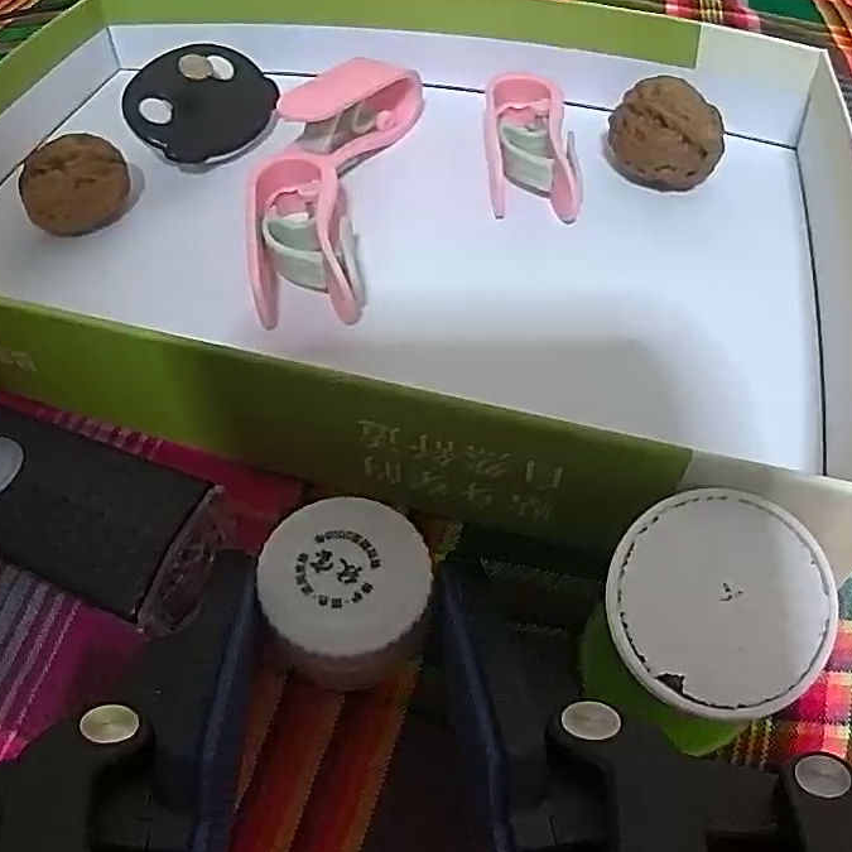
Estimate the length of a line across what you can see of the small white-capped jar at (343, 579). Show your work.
Actual size ≈ 2.8 cm
Edge pixels: (308, 505), (388, 671)
Size in pixels = sqrt((388 - 308)^2 + (671 - 505)^2) = 184 px
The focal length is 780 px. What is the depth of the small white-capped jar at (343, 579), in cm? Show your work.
Distance = focal length * actual size / size in pixels = 780 * 2.8 / 184 = 11.9 cm
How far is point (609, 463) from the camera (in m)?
0.11
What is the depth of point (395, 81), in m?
0.20
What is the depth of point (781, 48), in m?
0.17
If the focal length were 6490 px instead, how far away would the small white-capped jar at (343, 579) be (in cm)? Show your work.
Distance = focal length * actual size / size in pixels = 6490 * 2.8 / 184 = 98.8 cm
